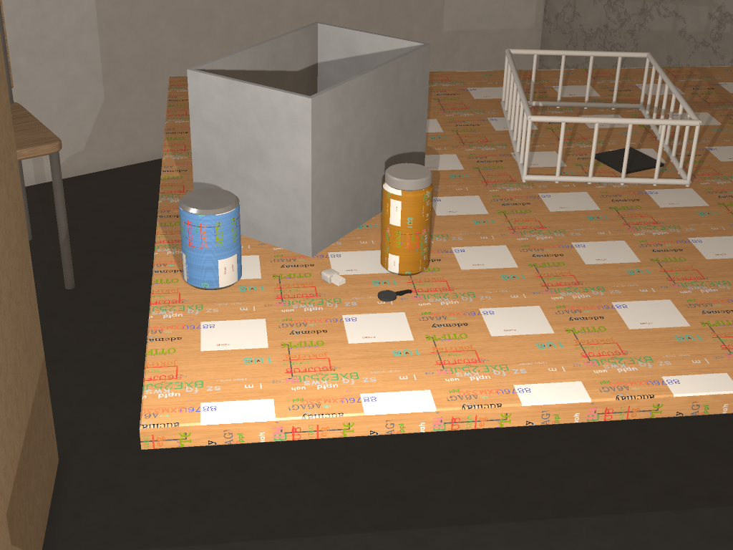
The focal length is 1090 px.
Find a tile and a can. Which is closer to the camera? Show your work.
Tile: pixel (634, 160), depth ≈ 176.6 cm
Can: pixel (210, 238), depth ≈ 132.2 cm
Comparison: 132.2 < 176.6
Closer: can
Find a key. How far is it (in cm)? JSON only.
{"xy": [391, 294], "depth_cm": 135.3}
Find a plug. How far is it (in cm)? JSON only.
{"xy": [332, 277], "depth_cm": 137.7}
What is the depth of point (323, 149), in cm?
139.7
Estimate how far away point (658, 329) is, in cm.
129.8
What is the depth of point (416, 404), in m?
1.149
